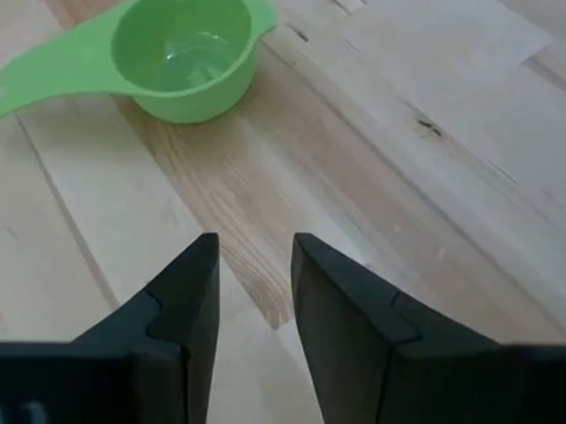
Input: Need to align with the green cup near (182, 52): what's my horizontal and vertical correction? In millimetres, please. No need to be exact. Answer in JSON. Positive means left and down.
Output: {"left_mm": 27, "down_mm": -36}
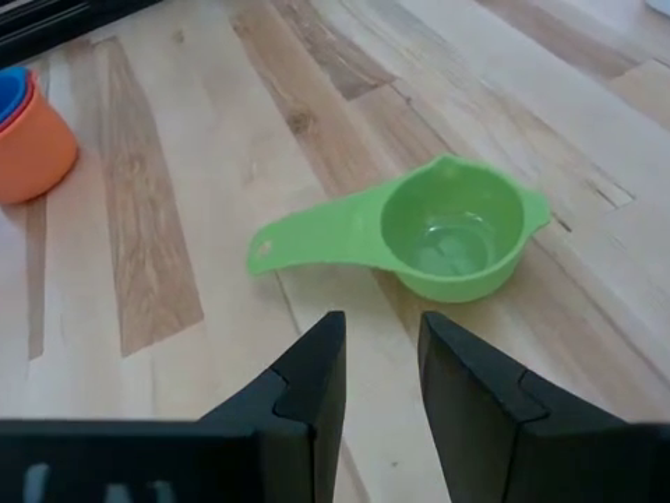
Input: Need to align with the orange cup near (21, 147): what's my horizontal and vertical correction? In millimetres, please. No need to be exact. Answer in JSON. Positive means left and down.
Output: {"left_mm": 224, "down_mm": -19}
